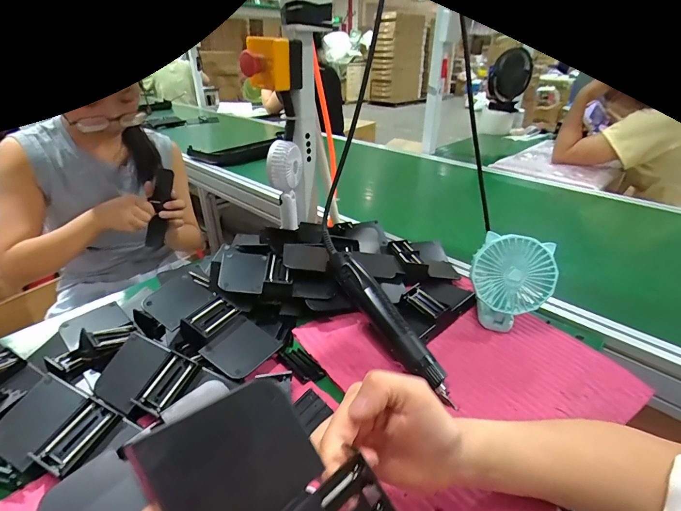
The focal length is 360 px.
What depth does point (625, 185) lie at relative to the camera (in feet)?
3.98

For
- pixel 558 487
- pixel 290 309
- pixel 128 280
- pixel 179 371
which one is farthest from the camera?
pixel 128 280

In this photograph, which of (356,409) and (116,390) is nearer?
(356,409)

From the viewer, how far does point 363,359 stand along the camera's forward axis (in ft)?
1.47

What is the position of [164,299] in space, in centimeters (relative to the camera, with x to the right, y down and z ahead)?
(-21.5, 5.4, 43.6)

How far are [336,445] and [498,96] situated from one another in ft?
5.96

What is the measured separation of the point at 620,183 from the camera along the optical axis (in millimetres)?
1197

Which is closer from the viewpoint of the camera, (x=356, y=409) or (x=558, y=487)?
(x=356, y=409)

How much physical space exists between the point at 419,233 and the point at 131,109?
1335 millimetres

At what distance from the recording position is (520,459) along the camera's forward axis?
263mm

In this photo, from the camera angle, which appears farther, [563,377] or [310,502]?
[563,377]

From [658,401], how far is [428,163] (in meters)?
1.01

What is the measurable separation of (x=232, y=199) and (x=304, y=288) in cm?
72.5

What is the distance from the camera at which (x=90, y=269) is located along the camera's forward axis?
84.6 centimetres

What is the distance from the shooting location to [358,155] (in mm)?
1640

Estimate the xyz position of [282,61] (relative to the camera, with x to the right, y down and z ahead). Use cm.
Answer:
(-9.4, -31.7, 58.5)

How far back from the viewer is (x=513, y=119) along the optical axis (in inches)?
63.21

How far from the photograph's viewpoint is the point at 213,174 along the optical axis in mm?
1109

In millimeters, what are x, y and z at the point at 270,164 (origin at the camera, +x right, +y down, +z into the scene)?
(-124, -160, 633)

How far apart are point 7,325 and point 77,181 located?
0.76 metres

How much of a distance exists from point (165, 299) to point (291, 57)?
17.06 inches

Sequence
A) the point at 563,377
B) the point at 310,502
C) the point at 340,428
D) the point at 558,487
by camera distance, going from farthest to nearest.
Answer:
the point at 563,377 → the point at 558,487 → the point at 340,428 → the point at 310,502

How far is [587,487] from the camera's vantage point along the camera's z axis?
0.28 meters
